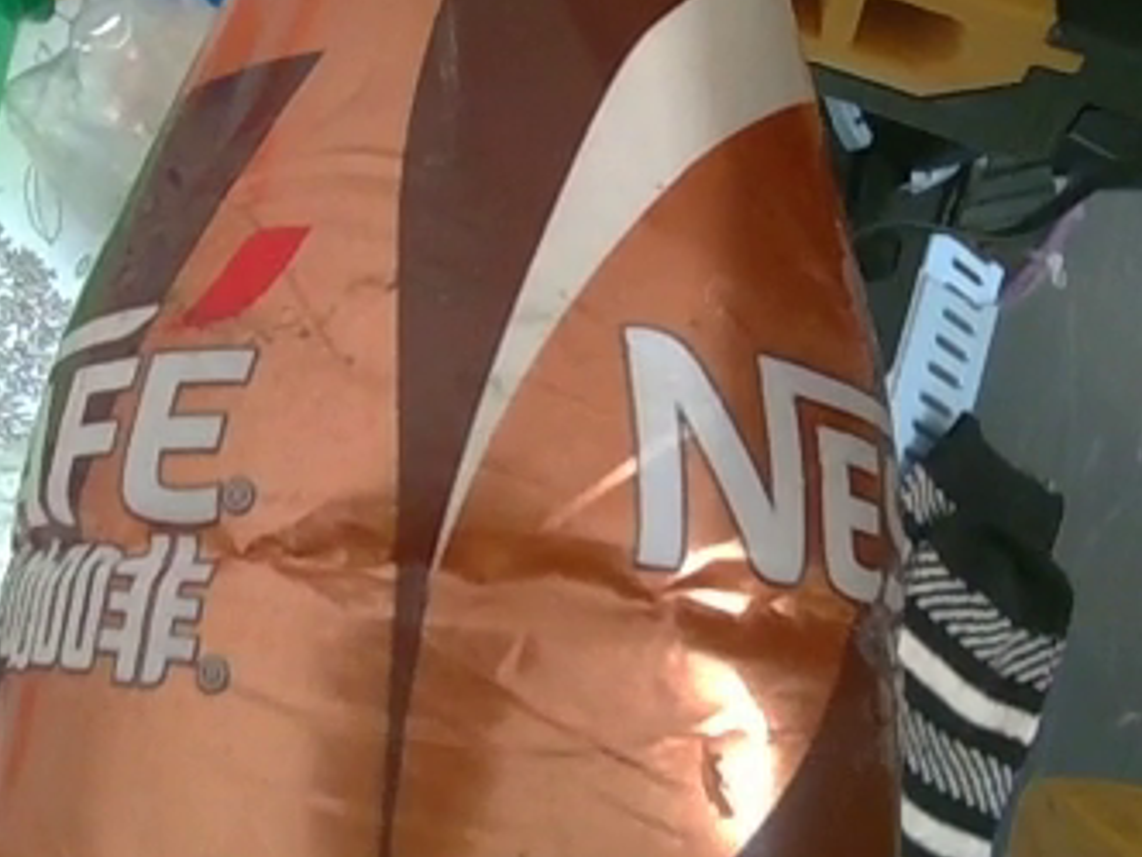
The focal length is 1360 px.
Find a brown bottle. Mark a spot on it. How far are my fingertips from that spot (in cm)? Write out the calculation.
Where the fingertips would meet: pixel (501, 856), depth ≈ 9.3 cm
Brown bottle: pixel (452, 559), depth ≈ 6.7 cm
Forward = object depth − fingertip depth = 6.7 − 9.3 = -2.6 cm
Right of the fingertips ≈ -0.3 cm
Down from the fingertips ≈ -2.5 cm
Straight-line distance = √(forward² + right² + down²) = √((-2.6)² + (-0.3)² + (-2.5)²) = 3.6 cm
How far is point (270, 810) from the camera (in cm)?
6.4
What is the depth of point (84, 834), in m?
0.067
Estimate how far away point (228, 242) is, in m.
0.075
